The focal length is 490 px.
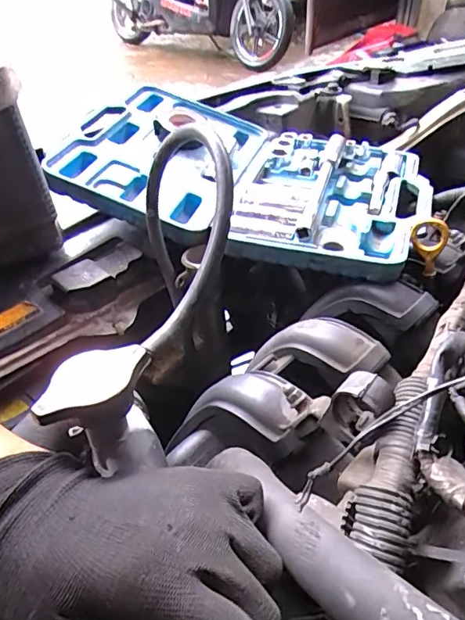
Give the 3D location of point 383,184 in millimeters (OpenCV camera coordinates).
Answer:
(163, -135, 534)

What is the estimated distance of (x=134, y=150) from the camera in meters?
0.554

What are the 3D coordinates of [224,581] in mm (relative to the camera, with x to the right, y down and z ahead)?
(-3, 108, 193)

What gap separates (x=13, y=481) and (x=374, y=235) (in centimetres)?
38.2

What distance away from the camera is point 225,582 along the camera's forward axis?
0.193 m

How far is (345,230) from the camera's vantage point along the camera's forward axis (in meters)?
0.479

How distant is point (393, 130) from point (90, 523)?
63.9 cm

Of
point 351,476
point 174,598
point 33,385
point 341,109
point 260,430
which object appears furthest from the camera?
point 341,109

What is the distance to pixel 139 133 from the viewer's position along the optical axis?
57.6 cm

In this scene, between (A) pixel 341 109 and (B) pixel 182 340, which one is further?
(A) pixel 341 109

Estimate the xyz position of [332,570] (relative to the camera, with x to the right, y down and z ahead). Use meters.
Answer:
(0.043, 0.114, 0.213)

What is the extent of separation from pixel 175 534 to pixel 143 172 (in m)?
0.415

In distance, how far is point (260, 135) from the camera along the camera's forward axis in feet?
2.059

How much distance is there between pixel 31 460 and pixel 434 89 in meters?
0.673

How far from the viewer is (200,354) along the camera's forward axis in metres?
0.531

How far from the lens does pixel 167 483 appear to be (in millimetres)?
236

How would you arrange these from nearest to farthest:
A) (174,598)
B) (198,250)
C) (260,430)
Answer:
(174,598)
(260,430)
(198,250)

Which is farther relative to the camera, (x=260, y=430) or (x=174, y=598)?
(x=260, y=430)

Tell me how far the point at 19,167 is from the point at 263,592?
362mm

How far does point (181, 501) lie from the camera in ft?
0.726

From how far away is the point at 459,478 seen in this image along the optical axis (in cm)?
24.6

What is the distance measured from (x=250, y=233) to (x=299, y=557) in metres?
0.301

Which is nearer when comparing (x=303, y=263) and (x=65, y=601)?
(x=65, y=601)
